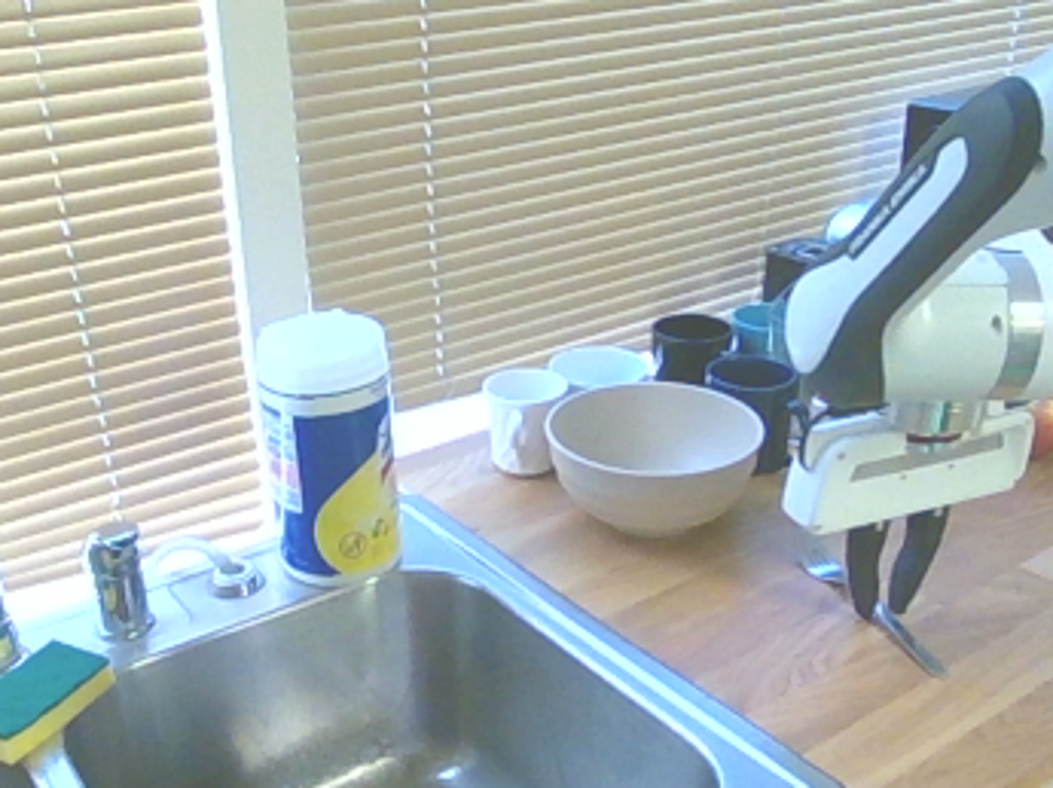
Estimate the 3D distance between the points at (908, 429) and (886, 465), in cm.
3.6
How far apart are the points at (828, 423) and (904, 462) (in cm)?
7.4
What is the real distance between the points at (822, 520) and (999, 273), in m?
0.22
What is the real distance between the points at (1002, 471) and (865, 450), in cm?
14.1
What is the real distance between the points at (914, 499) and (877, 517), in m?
0.03
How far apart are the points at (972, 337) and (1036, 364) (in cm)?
4.3
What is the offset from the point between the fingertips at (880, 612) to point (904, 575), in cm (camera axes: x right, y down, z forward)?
1.6, -3.0, -0.7
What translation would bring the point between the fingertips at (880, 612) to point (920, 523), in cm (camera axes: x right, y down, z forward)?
1.7, -7.2, -3.2
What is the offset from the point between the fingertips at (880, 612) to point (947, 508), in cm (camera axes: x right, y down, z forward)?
3.6, -8.4, -3.6
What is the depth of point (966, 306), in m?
0.70
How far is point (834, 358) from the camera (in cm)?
71.0
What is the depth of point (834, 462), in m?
0.83
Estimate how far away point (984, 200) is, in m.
0.58
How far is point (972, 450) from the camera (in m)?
0.88
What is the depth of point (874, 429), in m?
0.84
